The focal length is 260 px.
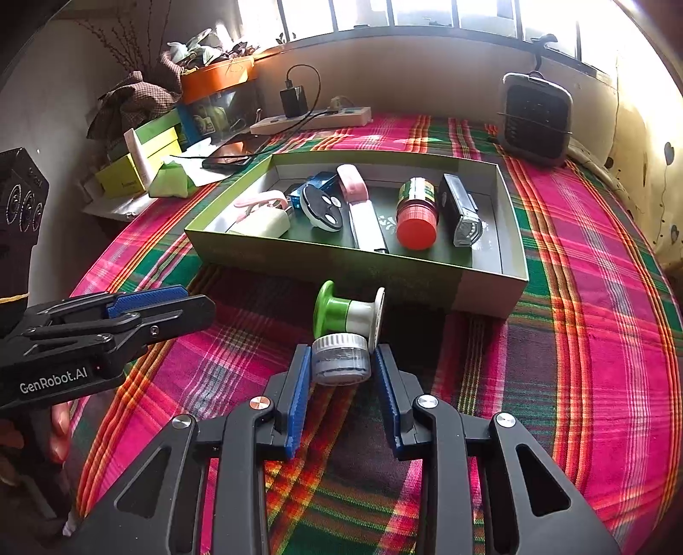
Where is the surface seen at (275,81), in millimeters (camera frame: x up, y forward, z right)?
(554, 534, -174)

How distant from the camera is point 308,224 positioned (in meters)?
0.217

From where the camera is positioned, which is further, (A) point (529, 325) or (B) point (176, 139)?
(B) point (176, 139)

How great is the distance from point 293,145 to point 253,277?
300 millimetres

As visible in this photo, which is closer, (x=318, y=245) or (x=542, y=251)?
(x=318, y=245)

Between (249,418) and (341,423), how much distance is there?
0.189ft

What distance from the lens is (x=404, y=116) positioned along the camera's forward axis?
1.481 feet

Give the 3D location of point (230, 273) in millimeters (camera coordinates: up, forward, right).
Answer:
(11, 195, -86)

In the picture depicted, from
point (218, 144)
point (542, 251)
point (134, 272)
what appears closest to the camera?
point (542, 251)

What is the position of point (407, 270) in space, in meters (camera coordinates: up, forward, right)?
(0.008, 0.133, 0.035)

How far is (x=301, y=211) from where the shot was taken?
0.763ft

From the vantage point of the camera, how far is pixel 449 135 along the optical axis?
13.99 inches

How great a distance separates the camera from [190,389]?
132 millimetres

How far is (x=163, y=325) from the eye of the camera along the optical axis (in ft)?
0.318

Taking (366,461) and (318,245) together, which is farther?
(318,245)

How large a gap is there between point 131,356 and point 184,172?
31.0cm

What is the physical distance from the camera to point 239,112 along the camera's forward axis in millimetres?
555

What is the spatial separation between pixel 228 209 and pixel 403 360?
202 millimetres

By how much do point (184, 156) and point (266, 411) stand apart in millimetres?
401

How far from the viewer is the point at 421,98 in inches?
17.48

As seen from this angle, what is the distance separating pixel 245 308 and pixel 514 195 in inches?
10.80

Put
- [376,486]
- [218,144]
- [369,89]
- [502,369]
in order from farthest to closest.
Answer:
[218,144] > [369,89] > [502,369] > [376,486]

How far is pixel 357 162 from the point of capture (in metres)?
0.243
